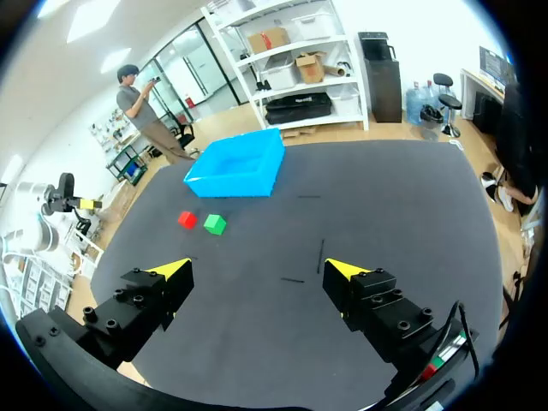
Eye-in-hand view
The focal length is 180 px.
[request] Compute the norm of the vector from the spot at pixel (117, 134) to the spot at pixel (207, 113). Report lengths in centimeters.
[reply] around 227.0 cm
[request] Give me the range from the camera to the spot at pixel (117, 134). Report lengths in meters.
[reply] around 2.987 m
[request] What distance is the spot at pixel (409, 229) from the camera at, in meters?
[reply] around 0.219 m
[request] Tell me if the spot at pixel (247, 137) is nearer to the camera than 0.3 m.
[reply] no
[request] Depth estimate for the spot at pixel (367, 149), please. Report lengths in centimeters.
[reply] around 36.5 cm
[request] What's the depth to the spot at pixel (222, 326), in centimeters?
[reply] around 23.4 cm
